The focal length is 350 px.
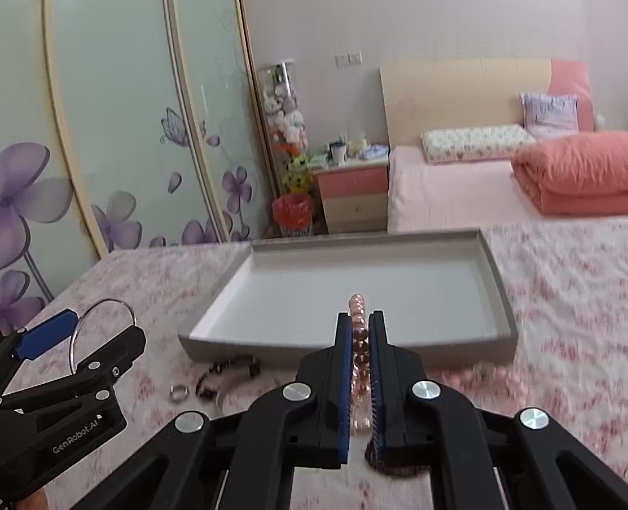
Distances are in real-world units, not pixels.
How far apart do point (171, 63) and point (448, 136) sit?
1.601 metres

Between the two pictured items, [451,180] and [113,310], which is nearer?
[113,310]

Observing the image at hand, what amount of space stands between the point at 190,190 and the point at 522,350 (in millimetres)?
1627

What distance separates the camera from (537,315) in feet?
0.967

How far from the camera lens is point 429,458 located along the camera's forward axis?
0.208 feet

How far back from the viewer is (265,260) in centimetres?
50.6

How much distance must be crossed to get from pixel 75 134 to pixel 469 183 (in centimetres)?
163.1

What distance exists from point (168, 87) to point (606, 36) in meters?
2.854

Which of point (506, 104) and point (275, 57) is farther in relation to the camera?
point (275, 57)

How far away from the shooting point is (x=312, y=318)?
1.249 ft

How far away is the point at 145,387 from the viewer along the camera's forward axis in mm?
326

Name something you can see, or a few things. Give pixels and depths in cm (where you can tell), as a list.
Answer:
- pink pearl bead bracelet (356,338)
- shallow grey cardboard tray (496,349): 25.0 cm

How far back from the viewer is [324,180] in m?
2.135

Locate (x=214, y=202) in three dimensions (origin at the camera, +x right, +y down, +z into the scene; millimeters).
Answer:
(-535, -270, 1789)

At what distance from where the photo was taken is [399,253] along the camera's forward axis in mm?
449

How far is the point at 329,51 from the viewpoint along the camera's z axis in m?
2.049

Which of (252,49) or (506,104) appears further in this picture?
(252,49)

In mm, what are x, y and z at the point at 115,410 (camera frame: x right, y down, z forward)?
(-89, 68, 123)
